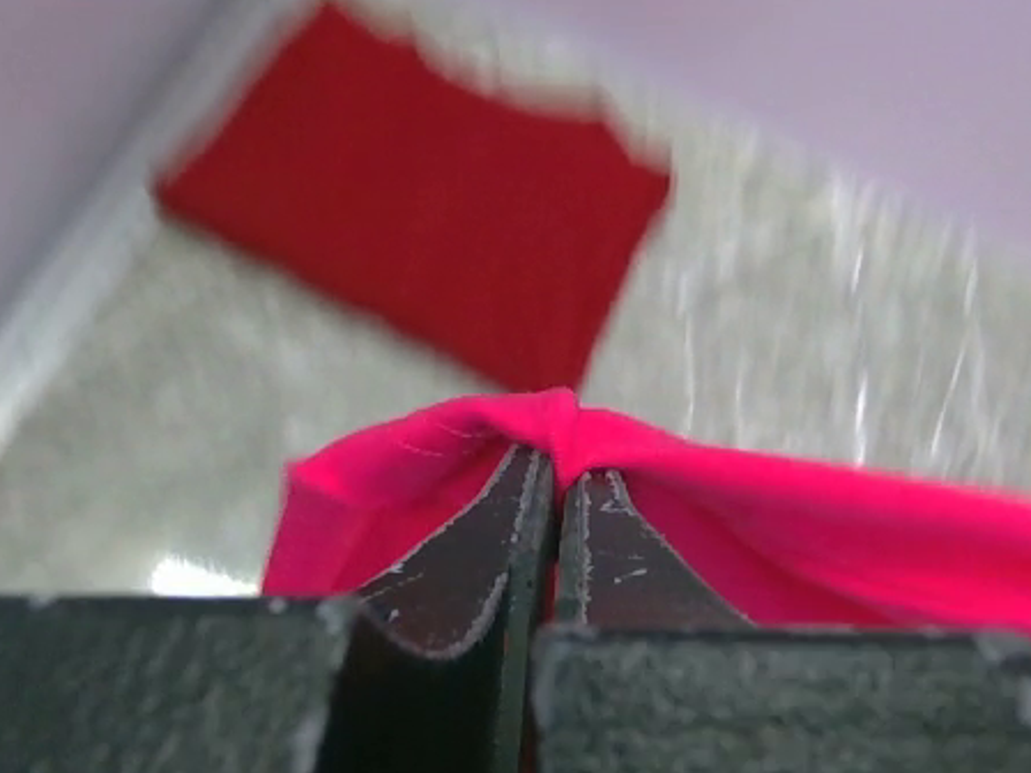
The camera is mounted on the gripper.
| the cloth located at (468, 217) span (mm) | 257 |
